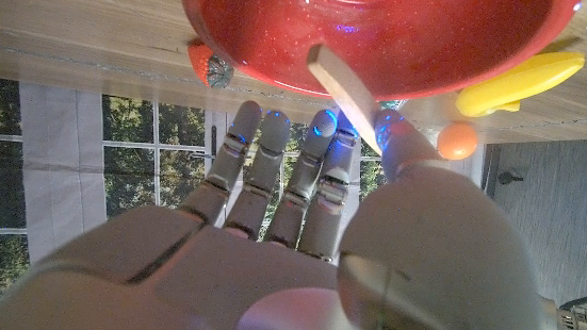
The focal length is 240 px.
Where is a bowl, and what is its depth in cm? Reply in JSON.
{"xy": [395, 34], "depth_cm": 17.3}
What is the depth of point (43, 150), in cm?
55.7
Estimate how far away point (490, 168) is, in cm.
182.5
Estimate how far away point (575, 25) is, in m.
0.173
